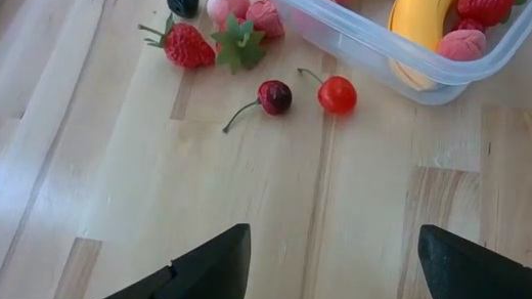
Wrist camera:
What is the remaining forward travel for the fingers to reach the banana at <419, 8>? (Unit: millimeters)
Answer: roughly 134 mm
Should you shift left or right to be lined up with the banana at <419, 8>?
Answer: right
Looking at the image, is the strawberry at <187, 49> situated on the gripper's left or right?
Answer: left
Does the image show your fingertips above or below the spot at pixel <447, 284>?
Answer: above
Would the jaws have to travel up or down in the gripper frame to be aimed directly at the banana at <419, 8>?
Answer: up
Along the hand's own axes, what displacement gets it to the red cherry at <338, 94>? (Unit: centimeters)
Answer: 1.0 cm right, then 3.4 cm up, then 12.3 cm forward
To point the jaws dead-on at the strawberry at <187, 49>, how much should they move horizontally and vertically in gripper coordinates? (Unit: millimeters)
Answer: 97 mm left, then 62 mm up
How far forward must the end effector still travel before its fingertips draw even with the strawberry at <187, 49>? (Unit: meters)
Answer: roughly 0.162 m
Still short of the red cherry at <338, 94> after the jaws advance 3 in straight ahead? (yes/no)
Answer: yes
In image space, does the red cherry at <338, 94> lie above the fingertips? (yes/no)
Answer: yes
